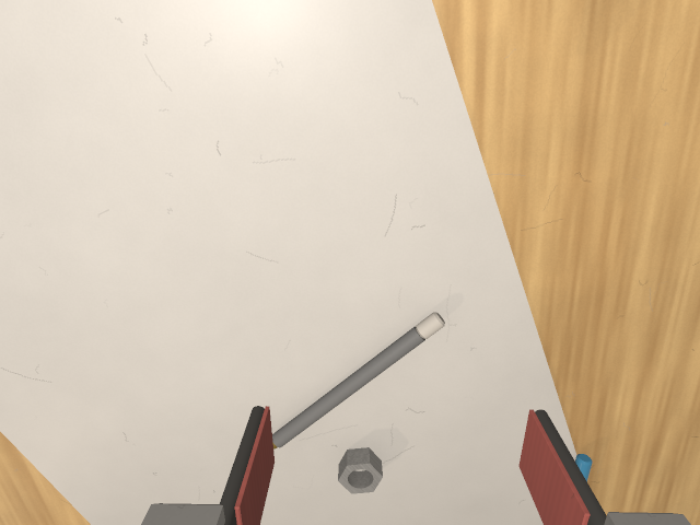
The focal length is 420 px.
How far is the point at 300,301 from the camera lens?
183 millimetres

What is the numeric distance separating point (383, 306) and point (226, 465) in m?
0.120

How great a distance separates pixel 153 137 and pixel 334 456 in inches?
6.68

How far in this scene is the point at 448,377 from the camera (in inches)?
7.82

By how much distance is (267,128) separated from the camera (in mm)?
156

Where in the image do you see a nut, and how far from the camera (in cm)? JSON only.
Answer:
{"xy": [360, 478], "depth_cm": 21.6}

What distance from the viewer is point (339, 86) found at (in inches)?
5.95

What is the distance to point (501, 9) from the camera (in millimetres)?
144

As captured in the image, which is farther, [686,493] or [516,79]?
[686,493]

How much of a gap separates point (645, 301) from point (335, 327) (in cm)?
13.7

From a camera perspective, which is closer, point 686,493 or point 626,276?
point 626,276

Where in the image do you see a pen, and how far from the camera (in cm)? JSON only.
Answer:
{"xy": [359, 378], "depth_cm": 19.0}

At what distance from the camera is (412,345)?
7.20 inches

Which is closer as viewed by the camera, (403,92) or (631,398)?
(403,92)

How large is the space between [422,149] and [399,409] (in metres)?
0.123

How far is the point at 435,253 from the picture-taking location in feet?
0.575

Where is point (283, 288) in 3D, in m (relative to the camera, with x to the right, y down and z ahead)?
(-0.028, 0.011, 0.181)

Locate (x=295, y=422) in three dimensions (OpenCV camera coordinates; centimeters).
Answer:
(-2.6, 7.6, 20.0)

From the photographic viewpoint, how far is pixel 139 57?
0.147 m
